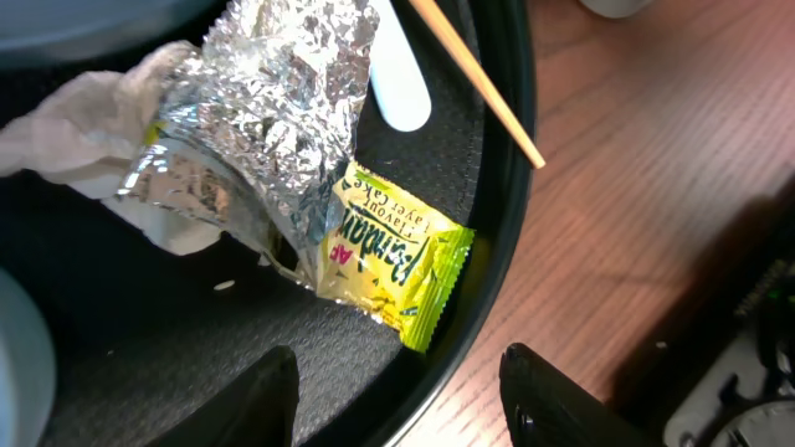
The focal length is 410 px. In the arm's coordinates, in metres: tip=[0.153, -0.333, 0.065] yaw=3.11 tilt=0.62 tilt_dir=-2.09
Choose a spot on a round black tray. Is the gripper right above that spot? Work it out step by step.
Round black tray: at (158, 339)
Spot straight below the gripper: (342, 320)
Gap right in the image ≈ -0.066 m
Gap up in the image ≈ -0.004 m
Image right, in the arm's axes = (cos(yaw), sin(yaw)) = (cos(3.11), sin(3.11)) = (-1.000, 0.032)
Image up, in the arm's axes = (-sin(yaw), cos(yaw)) = (-0.032, -1.000)
Move = gap right * image right + gap up * image up = -0.066 * (-1.000, 0.032) + (-0.004) * (-0.032, -1.000) = (0.066, 0.002) m
Goal = tip + move = (0.153, -0.333) + (0.066, 0.002) = (0.219, -0.331) m
Distance to move = sqrt(0.066^2 + 0.002^2) = 0.066 m
Lined up (within 0.02 m)? 0.066 >= 0.02, so no
